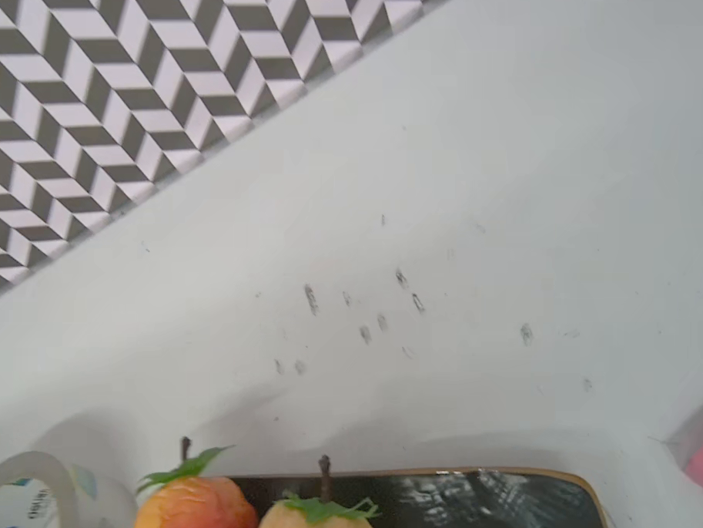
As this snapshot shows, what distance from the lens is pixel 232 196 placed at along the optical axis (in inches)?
14.14

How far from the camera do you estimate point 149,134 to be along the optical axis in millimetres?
391

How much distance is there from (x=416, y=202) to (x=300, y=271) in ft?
0.239

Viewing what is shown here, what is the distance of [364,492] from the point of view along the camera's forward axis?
222 mm

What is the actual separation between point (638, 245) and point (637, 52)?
107mm

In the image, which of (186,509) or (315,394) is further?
(315,394)

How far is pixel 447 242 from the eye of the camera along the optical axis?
0.285 m

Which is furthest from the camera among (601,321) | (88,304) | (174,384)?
(88,304)

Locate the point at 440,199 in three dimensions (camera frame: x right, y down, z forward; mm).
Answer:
(44, -31, 301)

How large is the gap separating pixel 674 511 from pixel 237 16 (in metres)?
0.346

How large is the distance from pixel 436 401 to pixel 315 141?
189 millimetres

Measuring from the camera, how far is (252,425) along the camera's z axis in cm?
26.5

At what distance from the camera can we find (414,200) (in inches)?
12.07

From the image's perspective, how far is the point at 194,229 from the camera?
357 mm

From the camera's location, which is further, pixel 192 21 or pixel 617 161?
pixel 192 21

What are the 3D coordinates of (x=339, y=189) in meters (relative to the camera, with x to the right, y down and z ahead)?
(-0.010, -0.042, 0.332)

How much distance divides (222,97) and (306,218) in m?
0.136

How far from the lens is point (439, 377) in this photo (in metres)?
0.249

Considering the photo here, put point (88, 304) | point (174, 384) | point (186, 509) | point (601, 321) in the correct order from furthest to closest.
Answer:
point (88, 304)
point (174, 384)
point (601, 321)
point (186, 509)

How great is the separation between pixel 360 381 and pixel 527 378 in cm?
7.2

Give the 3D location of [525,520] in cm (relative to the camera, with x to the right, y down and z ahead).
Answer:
(6.1, 8.9, 20.1)

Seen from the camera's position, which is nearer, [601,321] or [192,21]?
[601,321]

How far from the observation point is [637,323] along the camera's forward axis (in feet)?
0.781
